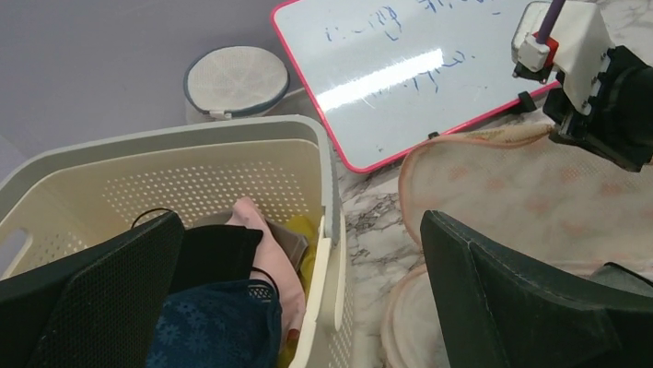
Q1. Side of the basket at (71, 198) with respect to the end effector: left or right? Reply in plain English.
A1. For alignment with the basket at (71, 198), the direction of travel is left.

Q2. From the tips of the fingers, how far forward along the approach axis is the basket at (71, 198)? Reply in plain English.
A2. Projected onto the approach axis, the distance from the fingertips to the basket at (71, 198) comes to 20.1 centimetres.

